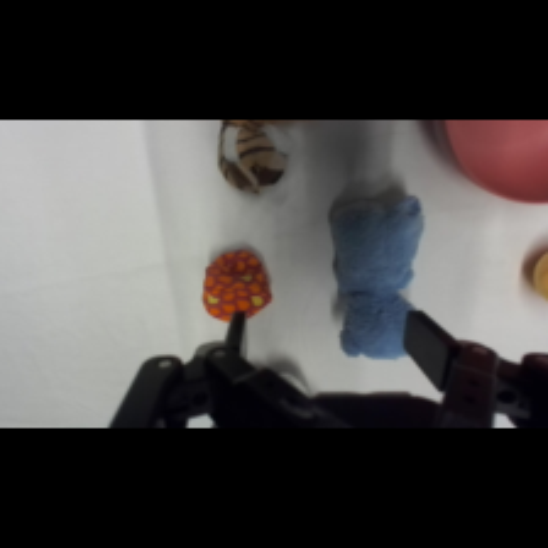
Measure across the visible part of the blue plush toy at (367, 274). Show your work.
True size ~ 6.7 cm
Edge pixels: (336, 274), (412, 274)
Size in pixels = 412 - 336 = 76 px
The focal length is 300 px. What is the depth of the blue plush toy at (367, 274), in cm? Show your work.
Distance = focal length * true size / size in pixels = 300 * 6.7 / 76 = 26.4 cm
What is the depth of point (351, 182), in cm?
28.5
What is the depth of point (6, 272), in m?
0.331
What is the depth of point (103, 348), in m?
0.362
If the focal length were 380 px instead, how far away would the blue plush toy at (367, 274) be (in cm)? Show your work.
Distance = focal length * true size / size in pixels = 380 * 6.7 / 76 = 33.5 cm
